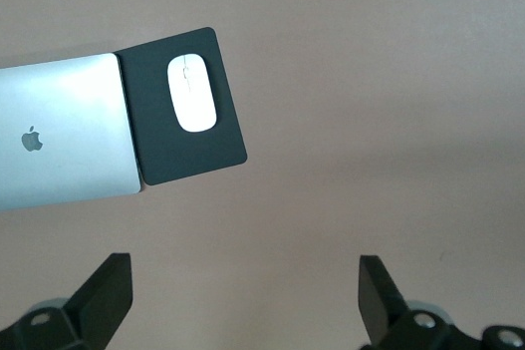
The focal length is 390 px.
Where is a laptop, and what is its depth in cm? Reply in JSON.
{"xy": [39, 134], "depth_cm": 57.4}
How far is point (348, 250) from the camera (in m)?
0.602
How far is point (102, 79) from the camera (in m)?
0.562
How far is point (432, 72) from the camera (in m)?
0.568
